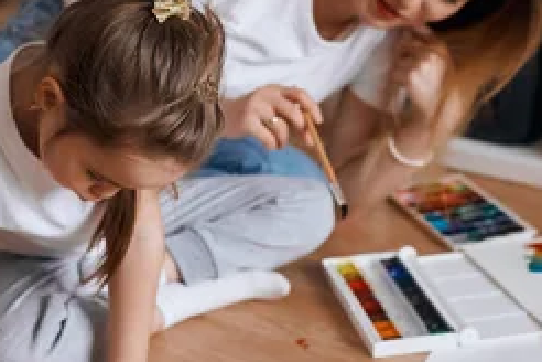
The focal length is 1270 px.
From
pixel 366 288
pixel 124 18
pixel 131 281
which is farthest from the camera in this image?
pixel 366 288

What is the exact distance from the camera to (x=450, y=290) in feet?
4.92

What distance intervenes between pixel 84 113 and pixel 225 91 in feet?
1.54

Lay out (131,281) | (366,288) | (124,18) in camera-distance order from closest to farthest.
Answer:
(124,18) → (131,281) → (366,288)

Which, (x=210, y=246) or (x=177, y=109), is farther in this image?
(x=210, y=246)

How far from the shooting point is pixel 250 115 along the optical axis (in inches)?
52.7

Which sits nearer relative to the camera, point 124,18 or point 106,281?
point 124,18

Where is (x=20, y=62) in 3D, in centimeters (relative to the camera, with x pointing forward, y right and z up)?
(122, -24, 11)

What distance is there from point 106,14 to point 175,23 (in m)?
0.06

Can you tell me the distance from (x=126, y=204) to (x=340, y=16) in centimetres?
45

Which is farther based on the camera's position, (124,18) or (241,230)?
(241,230)

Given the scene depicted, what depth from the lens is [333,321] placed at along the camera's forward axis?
57.7 inches

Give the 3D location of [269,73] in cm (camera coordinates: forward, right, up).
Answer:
(153, 0, 13)

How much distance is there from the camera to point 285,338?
4.69 feet

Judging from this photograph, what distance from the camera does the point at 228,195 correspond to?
1.54 m

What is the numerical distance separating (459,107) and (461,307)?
0.27m

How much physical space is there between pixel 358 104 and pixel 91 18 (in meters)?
0.67

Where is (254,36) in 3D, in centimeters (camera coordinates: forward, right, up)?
(150, -2, 17)

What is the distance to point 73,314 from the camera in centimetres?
133

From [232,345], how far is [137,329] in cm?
16

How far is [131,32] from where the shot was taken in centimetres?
103

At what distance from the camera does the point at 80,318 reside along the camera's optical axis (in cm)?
132

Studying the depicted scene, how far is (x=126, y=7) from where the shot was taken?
104cm
